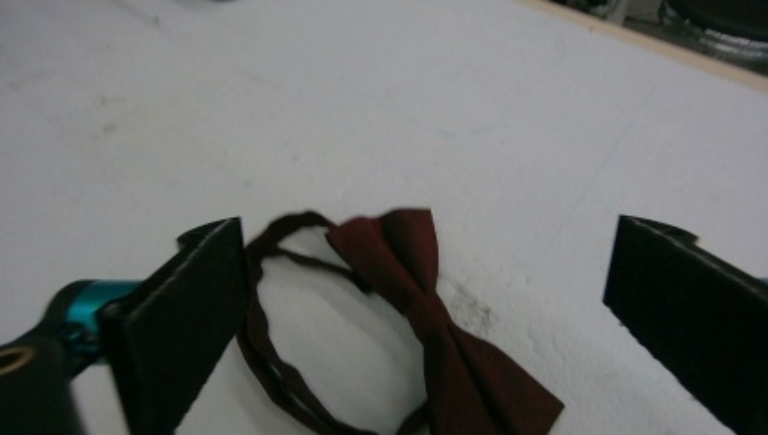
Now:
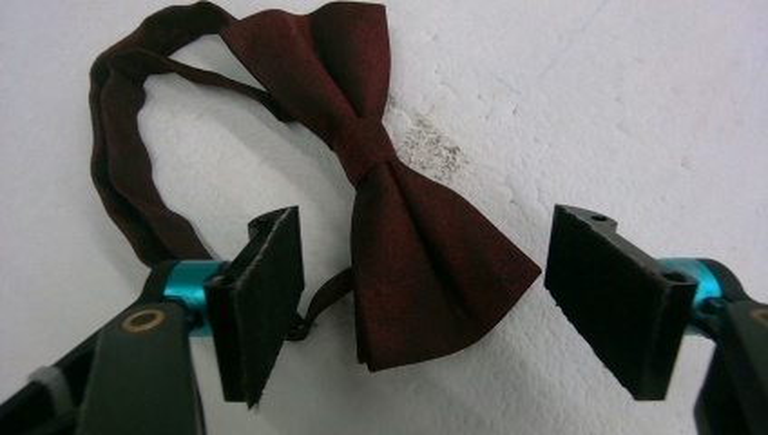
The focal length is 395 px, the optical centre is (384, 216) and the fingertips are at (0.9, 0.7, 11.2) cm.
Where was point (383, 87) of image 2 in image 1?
[435, 269]
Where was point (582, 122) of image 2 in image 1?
[577, 287]
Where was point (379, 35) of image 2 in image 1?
[429, 231]
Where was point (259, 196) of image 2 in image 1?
[348, 349]
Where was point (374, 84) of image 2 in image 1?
[430, 268]
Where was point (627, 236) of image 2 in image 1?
[626, 375]
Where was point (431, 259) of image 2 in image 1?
[484, 399]
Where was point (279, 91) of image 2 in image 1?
[365, 273]
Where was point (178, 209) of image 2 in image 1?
[288, 360]
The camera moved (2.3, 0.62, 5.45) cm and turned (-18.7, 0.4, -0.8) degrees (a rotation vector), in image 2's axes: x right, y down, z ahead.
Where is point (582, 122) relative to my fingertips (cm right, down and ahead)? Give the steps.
Same point in image 1: (577, 287)
Lens distortion: small
With the camera's turn undone = (577, 287) rotated by (18.7, -0.4, 0.8) degrees = (572, 160)
Shift in y = 160 - 122 = 38 px
Pixels from centre = 160 - 216 = -56 px
Depth = (focal length * move down - pixels from centre * move ahead) / shift = (395 * 0.62 - (-56) * 5.45) / 38 = (244.9 - (-305.2)) / 38 = 550.1 / 38 = 14.5 cm
Right of the camera = (x - centre x) * depth / focal length = (582 - 384) * 14.5 / 395 = 7.3 cm
Down from the camera = (y - centre y) * depth / focal length = (122 - 216) * 14.5 / 395 = -3.5 cm
From the fingertips = (right, down, depth) - fingertips = (7.3, -3.5, 14.5) - (0.9, 0.7, 11.2) = (6.4, -4.2, 3.3) cm
Would the fingertips close on that exact spot? no
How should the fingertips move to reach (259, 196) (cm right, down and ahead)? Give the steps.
Same point in image 1: (348, 349)
Lens distortion: small
With the camera's turn undone = (348, 349) rotated by (18.7, -0.4, 0.8) degrees = (346, 215)
Shift in x = 346 - 259 = 87 px
Pixels from centre = 346 - 384 = -38 px
Depth = (focal length * move right - pixels from centre * move ahead) / shift = (395 * 2.3 - (-38) * 5.45) / 87 = (908.5 - (-207.1)) / 87 = 1115.6 / 87 = 12.8 cm
Right of the camera = (x - centre x) * depth / focal length = (259 - 384) * 12.8 / 395 = -4.1 cm
Down from the camera = (y - centre y) * depth / focal length = (196 - 216) * 12.8 / 395 = -0.6 cm
From the fingertips = (right, down, depth) - fingertips = (-4.1, -0.6, 12.8) - (0.9, 0.7, 11.2) = (-5.0, -1.3, 1.6) cm
Would the fingertips close on that exact spot? no
